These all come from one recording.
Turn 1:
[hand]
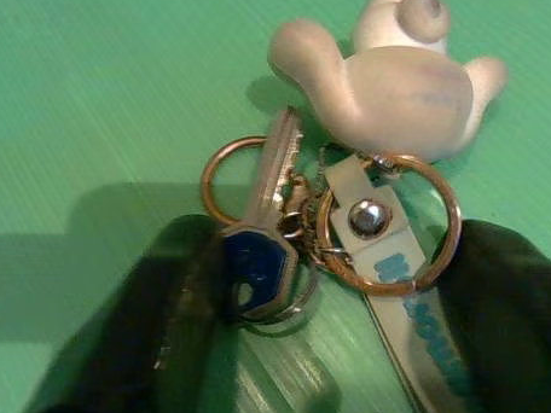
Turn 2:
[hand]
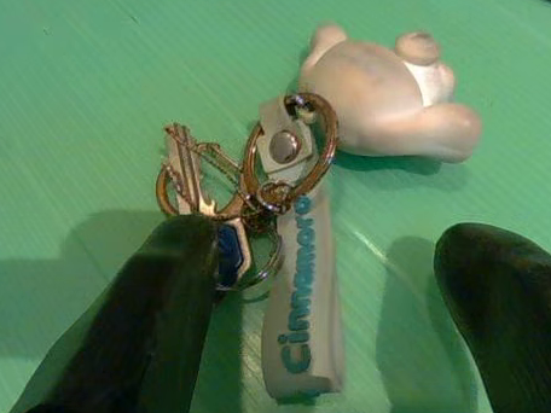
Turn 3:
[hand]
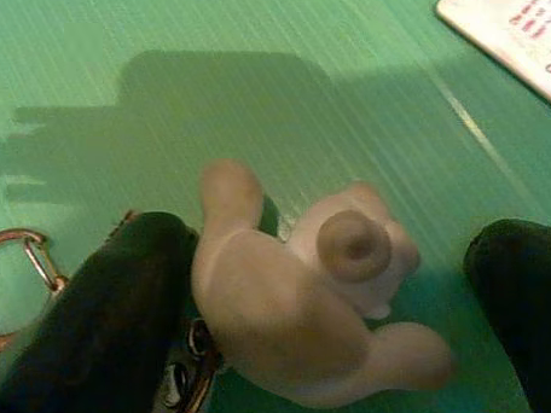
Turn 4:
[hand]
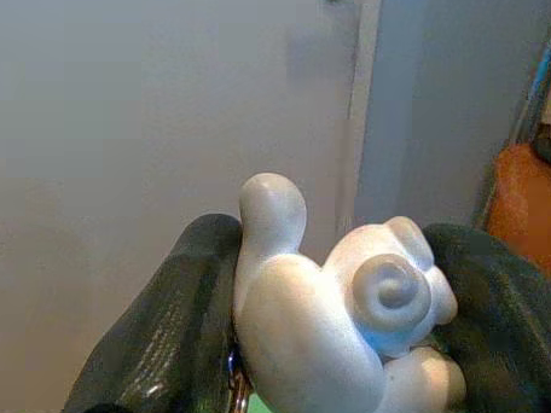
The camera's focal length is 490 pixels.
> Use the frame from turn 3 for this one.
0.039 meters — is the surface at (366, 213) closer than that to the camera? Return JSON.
{"result": false}
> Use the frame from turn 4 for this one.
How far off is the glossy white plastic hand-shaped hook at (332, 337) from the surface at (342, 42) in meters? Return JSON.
{"result_m": 0.793}
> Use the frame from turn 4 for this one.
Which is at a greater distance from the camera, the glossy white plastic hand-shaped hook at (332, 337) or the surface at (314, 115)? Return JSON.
{"result": "surface at (314, 115)"}
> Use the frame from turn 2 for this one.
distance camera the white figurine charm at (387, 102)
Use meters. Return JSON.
{"result_m": 0.116}
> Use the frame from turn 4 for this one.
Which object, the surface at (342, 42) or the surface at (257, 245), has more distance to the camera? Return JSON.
{"result": "surface at (342, 42)"}
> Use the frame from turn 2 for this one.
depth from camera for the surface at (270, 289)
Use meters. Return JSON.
{"result_m": 0.118}
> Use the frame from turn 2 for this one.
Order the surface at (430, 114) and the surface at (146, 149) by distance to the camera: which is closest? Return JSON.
{"result": "surface at (430, 114)"}
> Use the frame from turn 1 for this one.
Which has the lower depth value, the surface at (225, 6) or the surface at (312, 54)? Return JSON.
{"result": "surface at (312, 54)"}
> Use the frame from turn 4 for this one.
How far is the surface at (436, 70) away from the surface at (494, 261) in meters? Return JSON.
{"result_m": 0.882}
